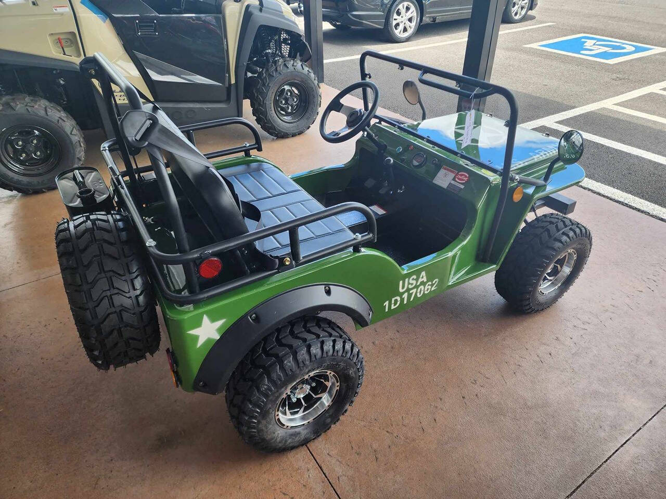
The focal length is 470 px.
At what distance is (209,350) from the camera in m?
1.65

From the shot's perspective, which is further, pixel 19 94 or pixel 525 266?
pixel 19 94

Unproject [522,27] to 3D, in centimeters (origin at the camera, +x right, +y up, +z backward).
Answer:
(365, 427, -910)

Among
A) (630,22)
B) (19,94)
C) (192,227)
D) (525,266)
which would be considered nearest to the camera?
(192,227)

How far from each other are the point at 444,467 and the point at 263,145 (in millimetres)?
3598

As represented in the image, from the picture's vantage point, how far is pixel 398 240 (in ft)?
8.89

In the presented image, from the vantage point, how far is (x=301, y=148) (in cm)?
458

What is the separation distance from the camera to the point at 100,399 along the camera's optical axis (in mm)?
2166

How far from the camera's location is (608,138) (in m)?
4.78

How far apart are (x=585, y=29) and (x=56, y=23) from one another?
30.0 ft

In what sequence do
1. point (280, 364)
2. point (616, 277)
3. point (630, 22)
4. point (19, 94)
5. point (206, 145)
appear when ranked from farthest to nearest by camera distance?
point (630, 22), point (206, 145), point (19, 94), point (616, 277), point (280, 364)

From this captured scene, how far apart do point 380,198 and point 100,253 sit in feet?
5.41

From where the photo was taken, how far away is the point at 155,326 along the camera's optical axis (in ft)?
5.75

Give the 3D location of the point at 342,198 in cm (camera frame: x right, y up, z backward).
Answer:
(6, 32, -295)

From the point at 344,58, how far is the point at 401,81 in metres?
1.52

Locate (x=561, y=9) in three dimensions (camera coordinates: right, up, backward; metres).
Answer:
(5.24, 5.52, -10.85)

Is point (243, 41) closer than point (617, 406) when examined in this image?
No

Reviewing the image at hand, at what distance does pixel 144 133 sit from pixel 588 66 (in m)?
7.52

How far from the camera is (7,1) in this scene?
3.35 metres

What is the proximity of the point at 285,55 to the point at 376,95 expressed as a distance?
2868mm

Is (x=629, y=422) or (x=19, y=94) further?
(x=19, y=94)

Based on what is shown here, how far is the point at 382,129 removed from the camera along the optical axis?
2.77 metres

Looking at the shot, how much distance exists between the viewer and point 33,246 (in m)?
3.21
